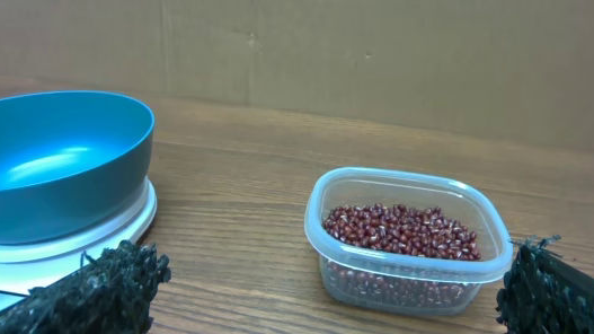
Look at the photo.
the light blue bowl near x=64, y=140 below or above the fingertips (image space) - Above.
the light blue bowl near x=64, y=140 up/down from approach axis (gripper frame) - 8.9 cm down.
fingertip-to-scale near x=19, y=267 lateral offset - 23.2 cm left.
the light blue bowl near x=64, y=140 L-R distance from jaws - 27.2 cm left.
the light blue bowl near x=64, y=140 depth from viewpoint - 36.1 cm.
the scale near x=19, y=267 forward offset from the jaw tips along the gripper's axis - 12.5 cm.
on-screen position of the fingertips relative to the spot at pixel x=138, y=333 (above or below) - Above.
